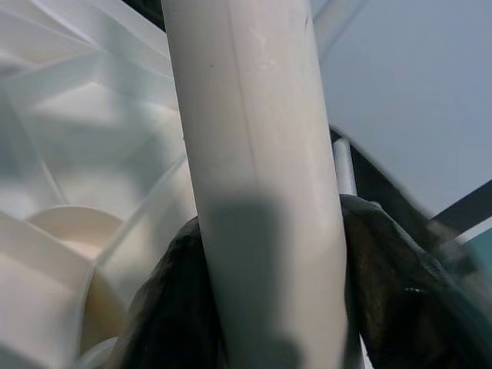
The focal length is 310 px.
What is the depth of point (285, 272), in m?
0.063
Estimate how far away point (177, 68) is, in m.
0.067
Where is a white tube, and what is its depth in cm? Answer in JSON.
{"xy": [244, 58], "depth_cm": 6.3}
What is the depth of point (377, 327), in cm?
6.2
